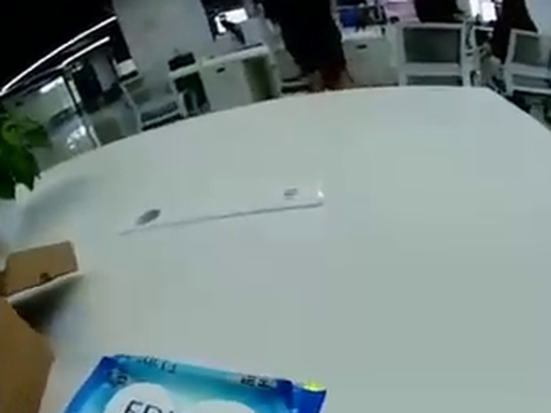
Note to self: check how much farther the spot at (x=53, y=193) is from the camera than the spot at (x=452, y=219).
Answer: 0.517 m
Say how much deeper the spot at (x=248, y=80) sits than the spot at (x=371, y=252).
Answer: 2.719 m
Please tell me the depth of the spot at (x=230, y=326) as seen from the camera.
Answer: 0.283 m
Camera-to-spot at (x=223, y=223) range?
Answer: 0.435 m
